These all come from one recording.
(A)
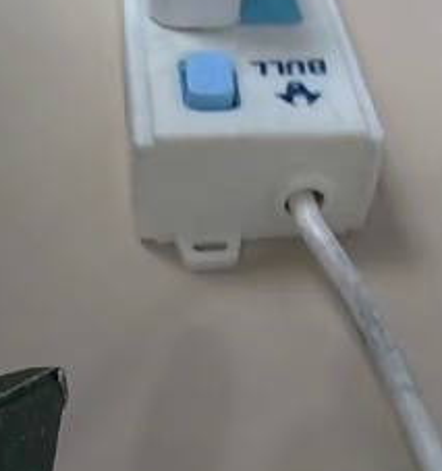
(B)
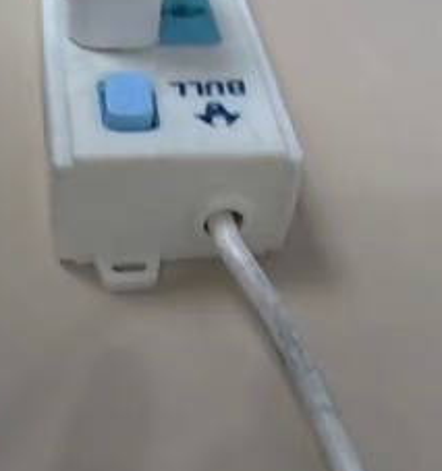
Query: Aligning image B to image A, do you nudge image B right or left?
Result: right
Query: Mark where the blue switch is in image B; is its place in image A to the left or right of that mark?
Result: right
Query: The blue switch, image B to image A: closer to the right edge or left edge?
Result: right edge
